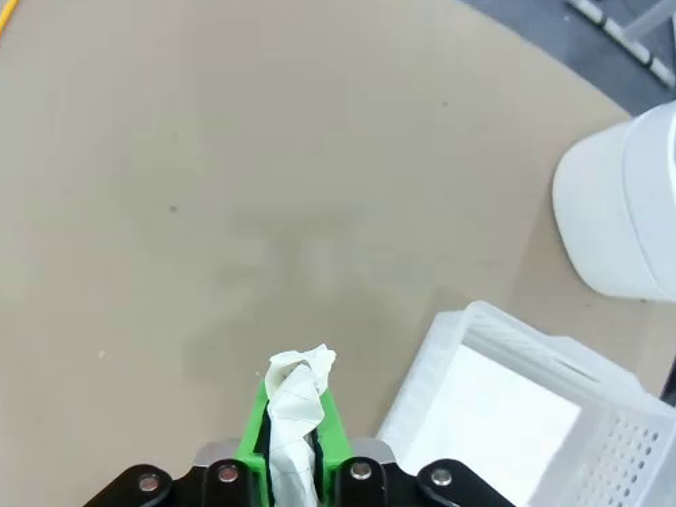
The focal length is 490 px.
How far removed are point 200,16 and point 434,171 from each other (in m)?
0.21

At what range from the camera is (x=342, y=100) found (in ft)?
1.12

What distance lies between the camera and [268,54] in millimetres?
335

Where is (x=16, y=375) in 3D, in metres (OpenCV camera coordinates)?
(-0.236, 0.088, 0.299)

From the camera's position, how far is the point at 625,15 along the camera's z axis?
1435 mm

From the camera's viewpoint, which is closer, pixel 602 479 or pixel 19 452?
pixel 19 452

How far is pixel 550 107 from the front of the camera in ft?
1.20

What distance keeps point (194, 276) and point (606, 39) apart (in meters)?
1.68

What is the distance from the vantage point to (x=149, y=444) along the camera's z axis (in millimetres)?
312

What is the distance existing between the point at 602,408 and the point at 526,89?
0.27 metres

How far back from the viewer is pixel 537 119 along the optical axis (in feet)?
1.19

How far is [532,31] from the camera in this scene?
1361 millimetres

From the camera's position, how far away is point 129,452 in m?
0.31

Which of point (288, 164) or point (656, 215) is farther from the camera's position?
point (288, 164)

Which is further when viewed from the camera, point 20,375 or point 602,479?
point 602,479

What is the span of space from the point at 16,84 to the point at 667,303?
58.1 cm

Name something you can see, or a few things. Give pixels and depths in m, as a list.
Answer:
- paper (298,433): 0.119 m
- round bin (649,210): 0.249 m

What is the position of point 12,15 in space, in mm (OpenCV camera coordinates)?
(-262, -201, 306)
